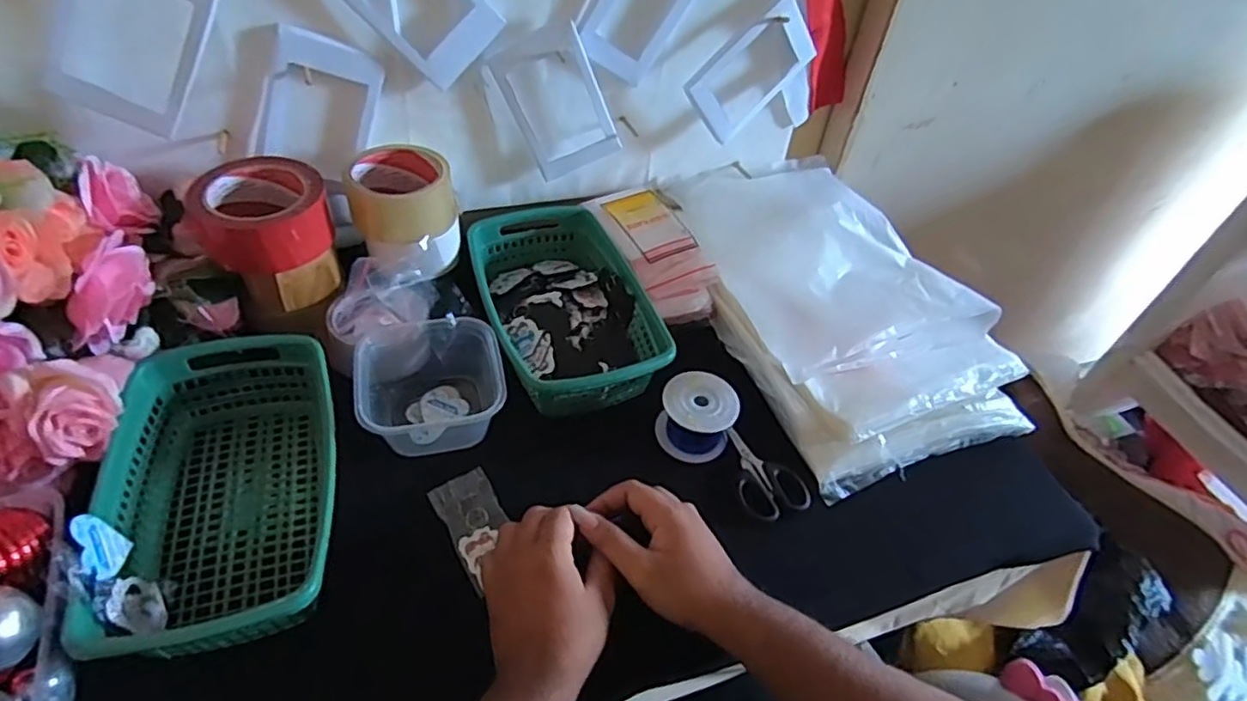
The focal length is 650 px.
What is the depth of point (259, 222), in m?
0.54
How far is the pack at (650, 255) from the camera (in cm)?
72.2
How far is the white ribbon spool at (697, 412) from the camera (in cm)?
58.7
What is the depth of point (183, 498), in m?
0.46
